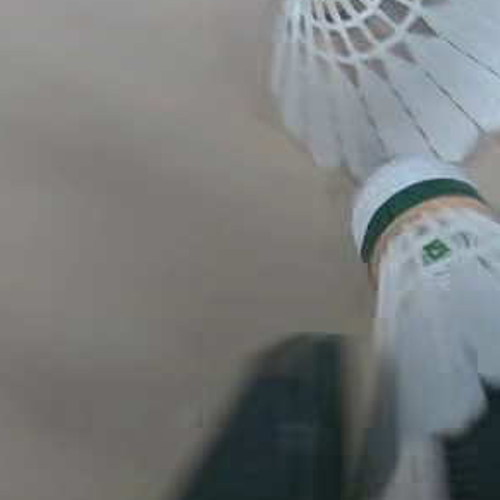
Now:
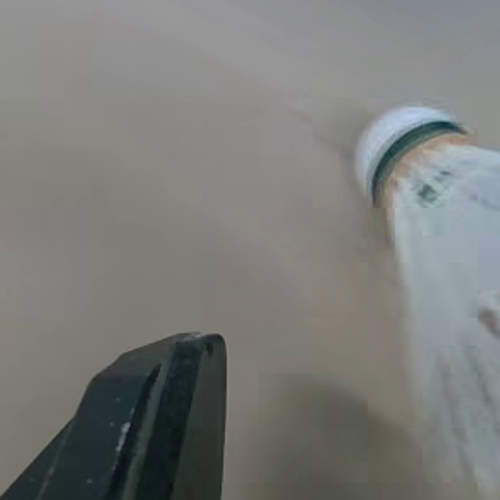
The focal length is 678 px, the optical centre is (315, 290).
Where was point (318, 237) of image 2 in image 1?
[236, 21]
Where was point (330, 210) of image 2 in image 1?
[250, 2]
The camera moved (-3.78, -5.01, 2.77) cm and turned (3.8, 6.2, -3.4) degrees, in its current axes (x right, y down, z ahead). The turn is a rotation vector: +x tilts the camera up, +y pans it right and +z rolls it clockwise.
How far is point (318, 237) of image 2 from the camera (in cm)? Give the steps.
Match in image 1: (236, 21)
Lens distortion: small
With the camera's turn undone = (236, 21) rotated by (-3.8, -6.2, 3.4) degrees = (178, 61)
Shift in y = 61 - 237 = -176 px
Pixels from centre = 61 - 290 = -229 px
Depth = (focal length * move down - pixels from centre * move ahead) / shift = (678 * (-5.01) - (-229) * 2.77) / (-176) = (-3396.78 - (-634.33)) / (-176) = -2762.45 / (-176) = 15.7 cm
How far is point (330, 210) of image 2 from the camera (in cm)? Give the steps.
Match in image 1: (250, 2)
Lens distortion: small
With the camera's turn undone = (250, 2) rotated by (-3.8, -6.2, 3.4) degrees = (193, 44)
Shift in y = 44 - 210 = -166 px
Pixels from centre = 44 - 290 = -246 px
Depth = (focal length * move down - pixels from centre * move ahead) / shift = (678 * (-5.01) - (-246) * 2.77) / (-166) = (-3396.78 - (-681.42)) / (-166) = -2715.36 / (-166) = 16.4 cm
